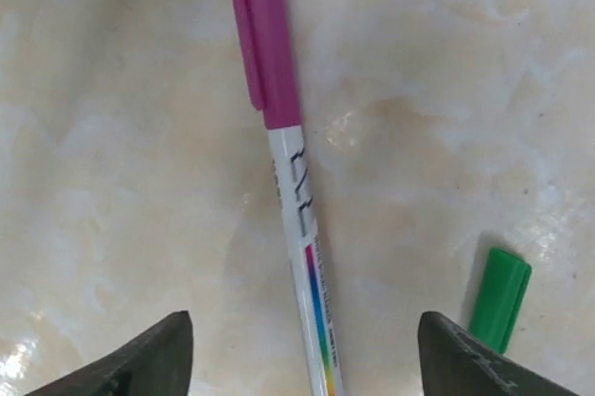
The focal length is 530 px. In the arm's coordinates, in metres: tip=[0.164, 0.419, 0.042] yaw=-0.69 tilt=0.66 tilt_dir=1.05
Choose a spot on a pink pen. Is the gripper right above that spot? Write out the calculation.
Pink pen: pixel (260, 12)
Going straight down, the gripper lands at: (316, 298)
Offset right in the picture ≈ -0.015 m
Offset up in the picture ≈ 0.085 m
Picture right, in the arm's axes = (cos(yaw), sin(yaw)) = (cos(-0.69), sin(-0.69)) = (0.771, -0.637)
Picture up, in the arm's axes = (-sin(yaw), cos(yaw)) = (0.637, 0.771)
Move = offset right × picture right + offset up × picture up = -0.015 × (0.771, -0.637) + 0.085 × (0.637, 0.771) = (0.043, 0.075) m
Target = tip + move = (0.164, 0.419) + (0.043, 0.075) = (0.207, 0.494) m
Length of the move = √(0.043² + 0.075²) = 0.086 m
Lined up (within 0.02 m)? 0.086 ≥ 0.02, so no
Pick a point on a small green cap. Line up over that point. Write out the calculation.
Small green cap: pixel (505, 276)
Going straight down, the gripper lands at: (316, 298)
Offset right in the picture ≈ 0.058 m
Offset up in the picture ≈ 0.010 m
Picture right, in the arm's axes = (cos(yaw), sin(yaw)) = (cos(-0.69), sin(-0.69)) = (0.771, -0.637)
Picture up, in the arm's axes = (-sin(yaw), cos(yaw)) = (0.637, 0.771)
Move = offset right × picture right + offset up × picture up = 0.058 × (0.771, -0.637) + 0.010 × (0.637, 0.771) = (0.051, -0.029) m
Target = tip + move = (0.164, 0.419) + (0.051, -0.029) = (0.215, 0.390) m
Length of the move = √(0.051² + (-0.029)²) = 0.059 m
Lined up already (within 0.02 m)? 0.059 ≥ 0.02, so no
